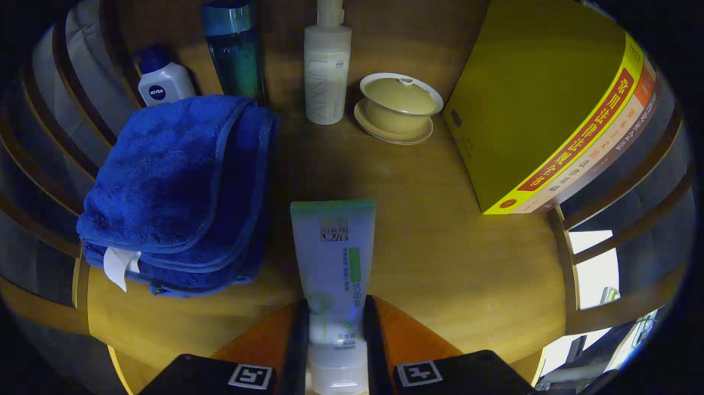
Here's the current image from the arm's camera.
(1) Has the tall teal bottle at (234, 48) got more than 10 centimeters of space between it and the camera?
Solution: Yes.
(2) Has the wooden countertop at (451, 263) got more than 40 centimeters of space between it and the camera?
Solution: No.
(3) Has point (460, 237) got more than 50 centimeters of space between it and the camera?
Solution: No.
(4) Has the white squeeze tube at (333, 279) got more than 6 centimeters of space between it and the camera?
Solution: Yes.
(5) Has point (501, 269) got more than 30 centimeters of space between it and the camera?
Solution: No.
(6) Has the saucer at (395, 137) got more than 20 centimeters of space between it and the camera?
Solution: Yes.
